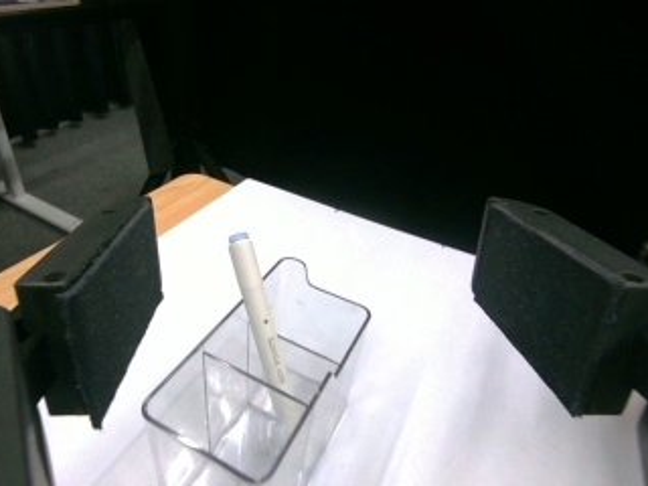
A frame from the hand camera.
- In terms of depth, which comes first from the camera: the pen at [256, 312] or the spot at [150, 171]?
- Between the spot at [150, 171] and the pen at [256, 312], the nearer to the camera turns out to be the pen at [256, 312].
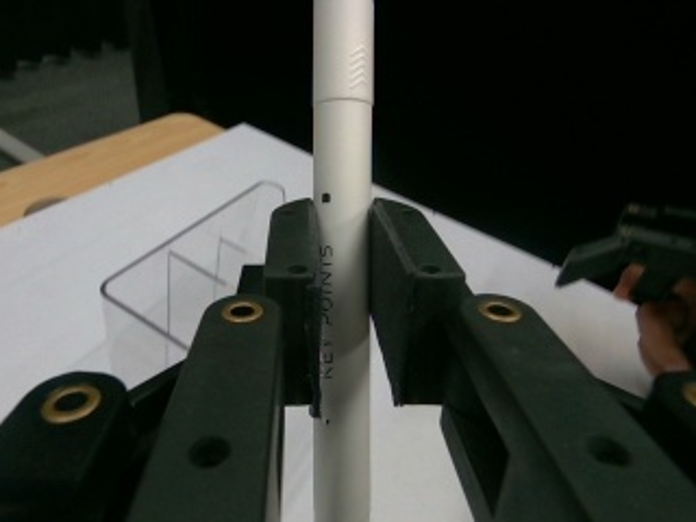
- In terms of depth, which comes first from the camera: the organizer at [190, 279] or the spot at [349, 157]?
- Between the spot at [349, 157] and the organizer at [190, 279], the nearer to the camera turns out to be the spot at [349, 157].
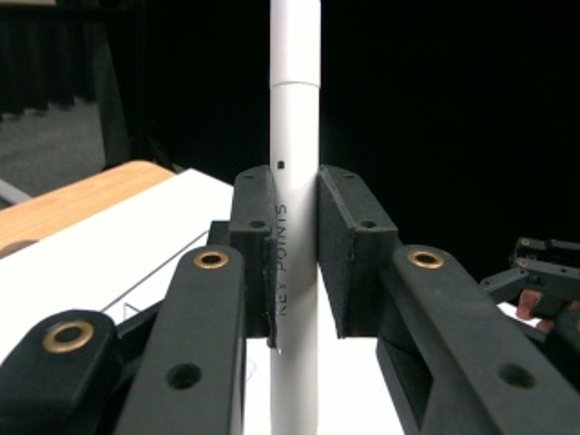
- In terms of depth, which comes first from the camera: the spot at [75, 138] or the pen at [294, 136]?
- Between the pen at [294, 136] and the spot at [75, 138], the nearer to the camera turns out to be the pen at [294, 136].
